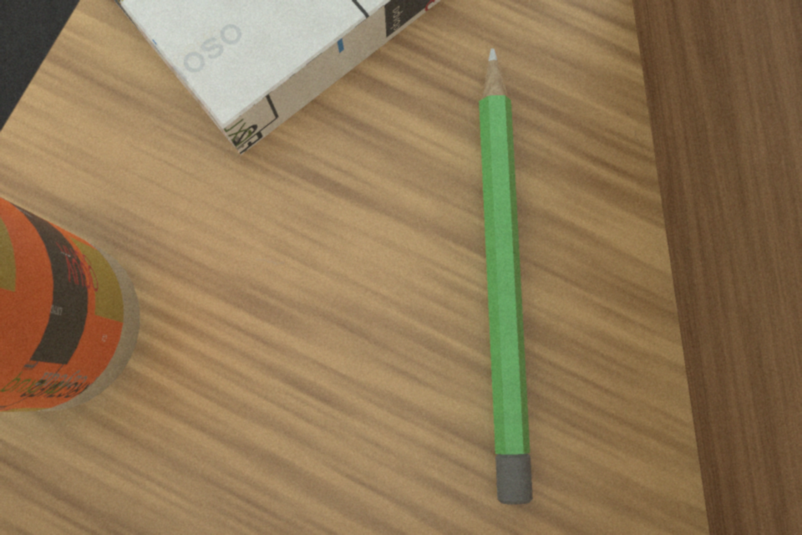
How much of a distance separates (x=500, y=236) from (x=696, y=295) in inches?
2.35

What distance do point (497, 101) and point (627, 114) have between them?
4.5cm

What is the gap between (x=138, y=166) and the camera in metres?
0.26

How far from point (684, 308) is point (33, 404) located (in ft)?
0.62

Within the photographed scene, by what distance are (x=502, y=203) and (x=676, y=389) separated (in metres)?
0.08

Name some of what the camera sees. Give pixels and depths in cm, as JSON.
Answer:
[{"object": "pencil", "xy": [505, 292], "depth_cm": 24.4}]

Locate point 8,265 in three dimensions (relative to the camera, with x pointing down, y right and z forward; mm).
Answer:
(0, -83, 170)

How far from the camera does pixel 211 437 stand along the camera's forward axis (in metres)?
0.25

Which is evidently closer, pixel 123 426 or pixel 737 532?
pixel 737 532

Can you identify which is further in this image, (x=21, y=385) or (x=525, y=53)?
(x=525, y=53)

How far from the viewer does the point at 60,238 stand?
209 millimetres

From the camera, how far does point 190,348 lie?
0.25m

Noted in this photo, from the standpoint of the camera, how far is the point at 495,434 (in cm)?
24.1

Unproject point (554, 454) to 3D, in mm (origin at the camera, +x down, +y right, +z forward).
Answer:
(57, 47, 245)

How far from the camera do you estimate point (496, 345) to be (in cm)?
24.3

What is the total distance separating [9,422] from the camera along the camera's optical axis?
0.25 meters

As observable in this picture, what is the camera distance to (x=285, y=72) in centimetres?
23.8

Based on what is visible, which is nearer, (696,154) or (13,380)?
(13,380)
